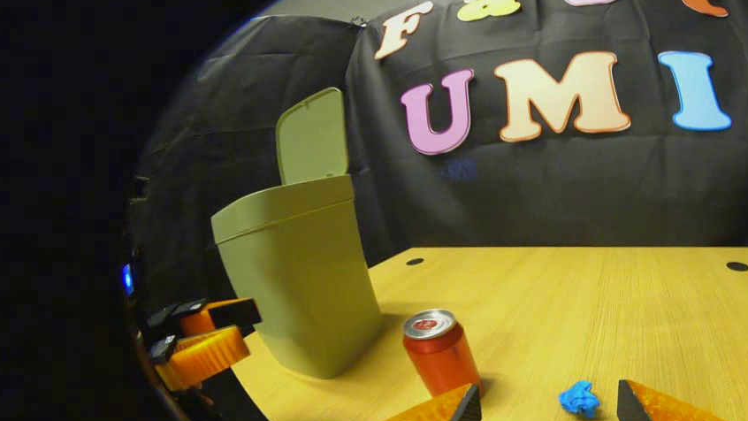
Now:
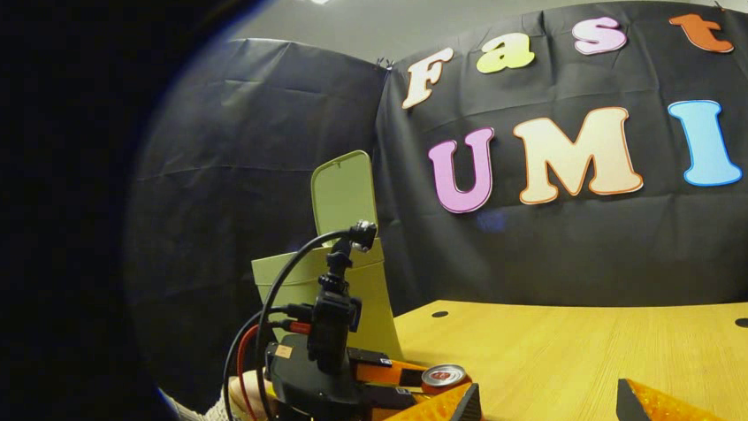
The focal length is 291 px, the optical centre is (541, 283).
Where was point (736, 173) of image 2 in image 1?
[726, 121]
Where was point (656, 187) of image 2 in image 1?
[644, 127]
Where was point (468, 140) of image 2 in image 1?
[445, 82]
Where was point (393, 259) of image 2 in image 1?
[364, 208]
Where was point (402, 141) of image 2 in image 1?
[374, 90]
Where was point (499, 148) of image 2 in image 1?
[478, 88]
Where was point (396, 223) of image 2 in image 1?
[366, 171]
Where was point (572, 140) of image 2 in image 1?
[557, 80]
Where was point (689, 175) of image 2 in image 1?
[678, 118]
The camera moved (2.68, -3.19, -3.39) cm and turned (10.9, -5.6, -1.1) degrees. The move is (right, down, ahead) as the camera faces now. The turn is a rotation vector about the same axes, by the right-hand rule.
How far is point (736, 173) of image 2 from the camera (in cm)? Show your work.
Match in image 1: (726, 121)
Lens distortion: too large to triangulate
Depth ≈ 57.8 cm
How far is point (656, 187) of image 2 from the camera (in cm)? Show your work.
Match in image 1: (644, 127)
Lens distortion: too large to triangulate
Depth ≈ 66.7 cm
